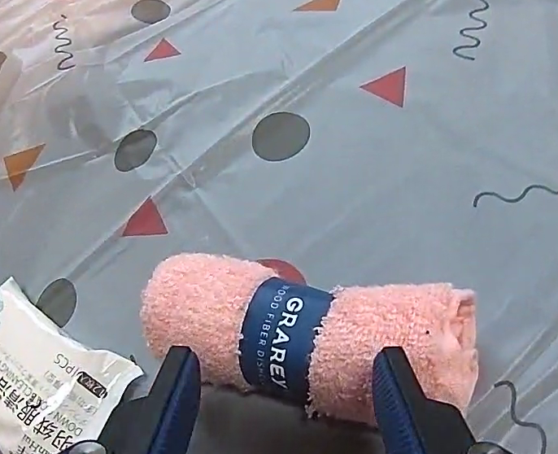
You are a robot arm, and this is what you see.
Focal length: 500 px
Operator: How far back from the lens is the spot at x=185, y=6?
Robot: Close to 0.356 meters.
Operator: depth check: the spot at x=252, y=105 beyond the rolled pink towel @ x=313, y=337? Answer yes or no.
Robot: yes
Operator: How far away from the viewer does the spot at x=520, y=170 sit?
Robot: Roughly 0.200 meters.
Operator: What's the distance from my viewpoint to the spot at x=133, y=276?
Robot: Depth: 0.245 meters.
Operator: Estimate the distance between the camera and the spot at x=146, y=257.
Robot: Close to 0.247 meters.
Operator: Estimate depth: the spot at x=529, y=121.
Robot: Estimated at 0.209 meters.
